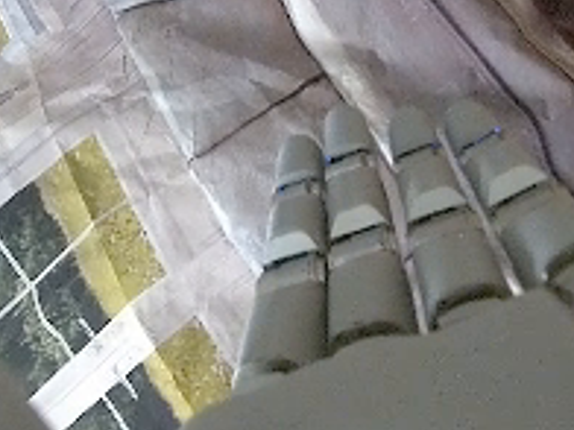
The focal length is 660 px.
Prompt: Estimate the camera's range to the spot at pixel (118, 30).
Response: 65.9cm.

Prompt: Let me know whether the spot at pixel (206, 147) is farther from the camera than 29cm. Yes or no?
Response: Yes.

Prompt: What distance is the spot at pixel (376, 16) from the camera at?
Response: 58.9cm.

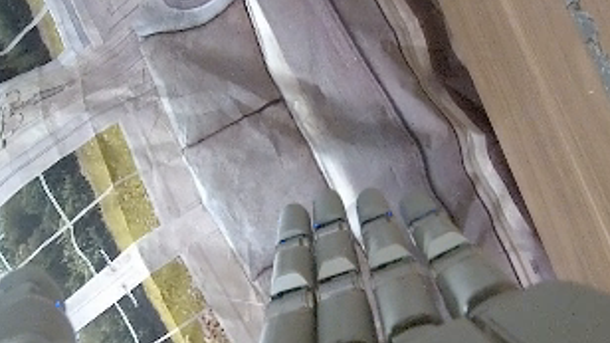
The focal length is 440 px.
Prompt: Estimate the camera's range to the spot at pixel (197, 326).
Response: 54.0cm.

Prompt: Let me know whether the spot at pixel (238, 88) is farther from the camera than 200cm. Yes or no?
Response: No.

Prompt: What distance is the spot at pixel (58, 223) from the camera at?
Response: 59.2cm.

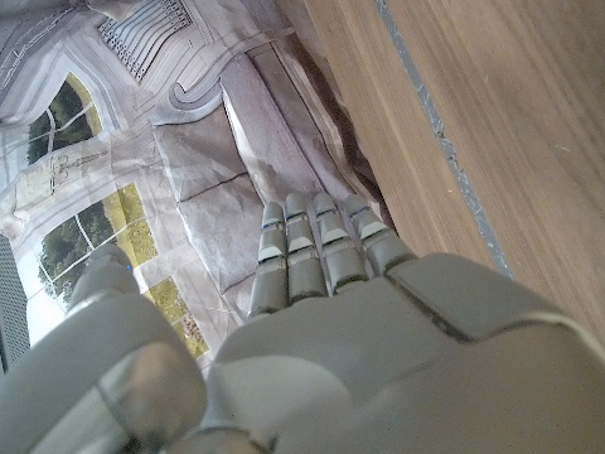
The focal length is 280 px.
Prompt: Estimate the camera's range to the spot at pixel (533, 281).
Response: 22.6cm.

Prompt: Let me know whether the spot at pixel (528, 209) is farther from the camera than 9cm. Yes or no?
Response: Yes.

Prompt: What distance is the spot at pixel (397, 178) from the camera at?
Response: 43.1cm.

